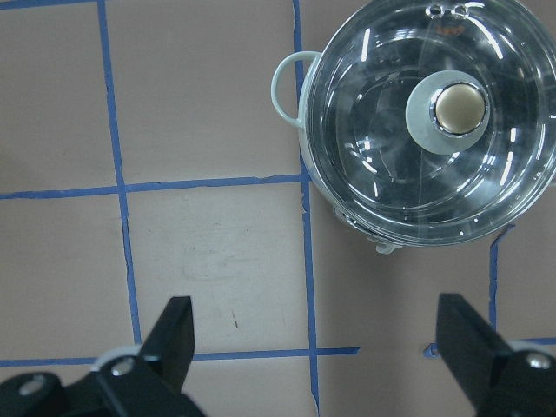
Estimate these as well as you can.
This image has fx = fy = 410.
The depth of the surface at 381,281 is 0.537 meters.
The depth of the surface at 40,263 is 0.546 meters.
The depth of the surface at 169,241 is 0.537 meters.
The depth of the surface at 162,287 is 0.546 meters.
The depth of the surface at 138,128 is 0.517 meters.
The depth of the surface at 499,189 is 0.383 meters.
